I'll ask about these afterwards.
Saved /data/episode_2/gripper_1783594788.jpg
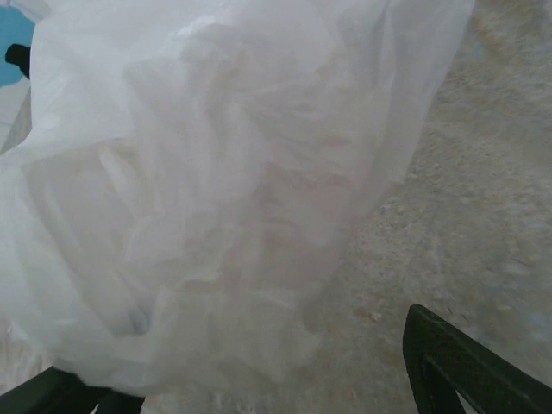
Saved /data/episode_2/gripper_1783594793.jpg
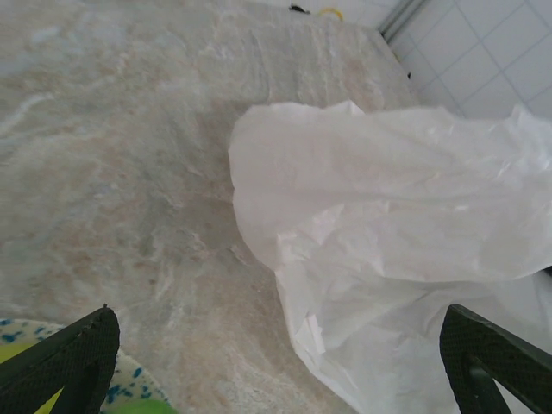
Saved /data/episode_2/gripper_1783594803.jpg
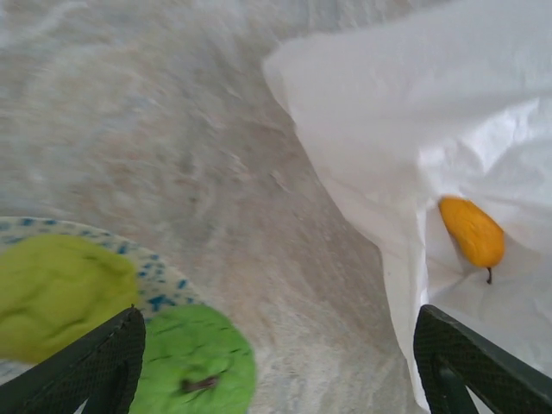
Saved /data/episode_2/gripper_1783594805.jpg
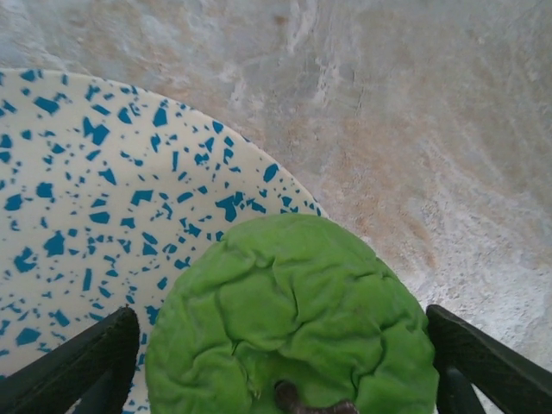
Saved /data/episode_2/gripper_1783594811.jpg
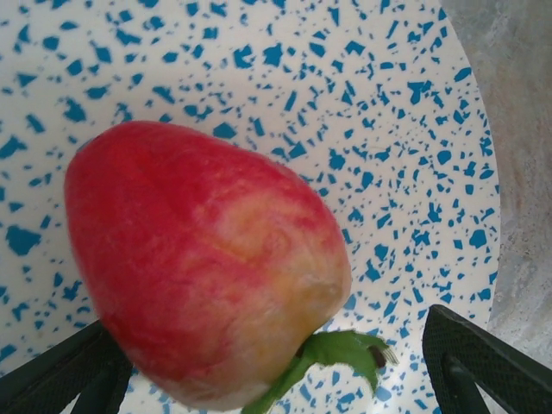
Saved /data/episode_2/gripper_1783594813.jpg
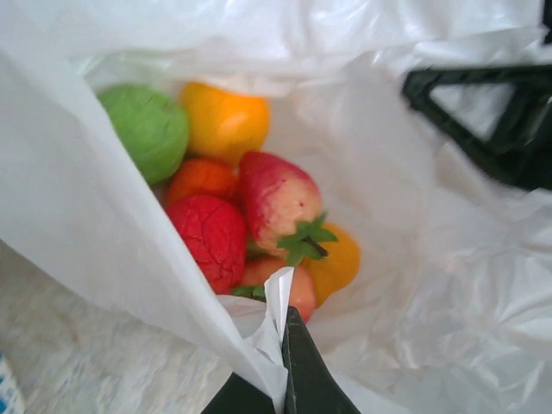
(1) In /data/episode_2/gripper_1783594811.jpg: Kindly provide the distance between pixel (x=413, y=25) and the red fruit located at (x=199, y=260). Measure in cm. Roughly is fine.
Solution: 12 cm
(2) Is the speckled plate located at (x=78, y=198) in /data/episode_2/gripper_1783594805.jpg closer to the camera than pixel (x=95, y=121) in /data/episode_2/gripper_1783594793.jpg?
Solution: yes
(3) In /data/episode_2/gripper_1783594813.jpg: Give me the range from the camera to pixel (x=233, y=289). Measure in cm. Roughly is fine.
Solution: 19 cm
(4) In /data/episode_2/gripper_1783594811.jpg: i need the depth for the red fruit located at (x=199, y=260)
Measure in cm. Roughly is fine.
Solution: 7 cm
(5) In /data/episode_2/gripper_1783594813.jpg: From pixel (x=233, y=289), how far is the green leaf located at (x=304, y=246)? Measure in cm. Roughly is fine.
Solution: 5 cm
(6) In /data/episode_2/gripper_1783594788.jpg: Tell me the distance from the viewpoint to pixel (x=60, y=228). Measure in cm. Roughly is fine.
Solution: 7 cm
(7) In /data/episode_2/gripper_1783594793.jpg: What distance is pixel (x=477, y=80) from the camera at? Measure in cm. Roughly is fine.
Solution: 63 cm
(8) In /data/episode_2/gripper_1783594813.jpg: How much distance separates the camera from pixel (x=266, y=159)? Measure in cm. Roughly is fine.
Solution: 21 cm
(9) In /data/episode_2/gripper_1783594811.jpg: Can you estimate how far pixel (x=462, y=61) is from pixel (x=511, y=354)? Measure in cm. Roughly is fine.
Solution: 11 cm
